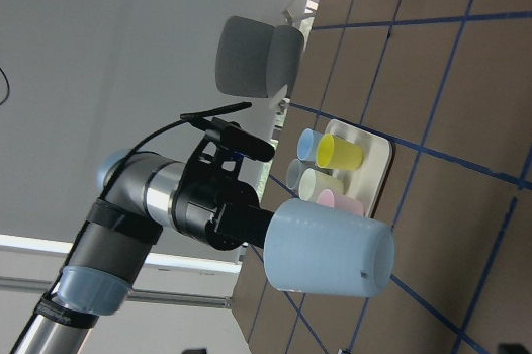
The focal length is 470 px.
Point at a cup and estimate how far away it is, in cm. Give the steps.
Position in the image: (329, 247)
Opposite edges: (265, 242), (394, 257)
Span in the image = √((394 - 265)² + (257 - 242)²) = 130 px
True span ≈ 10.3 cm
Depth = focal length × true span / span in the image = 470 × 10.3 / 130 = 37.2 cm
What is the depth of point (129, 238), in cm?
51.7
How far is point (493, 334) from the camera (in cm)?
65.0
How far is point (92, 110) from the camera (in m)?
2.227
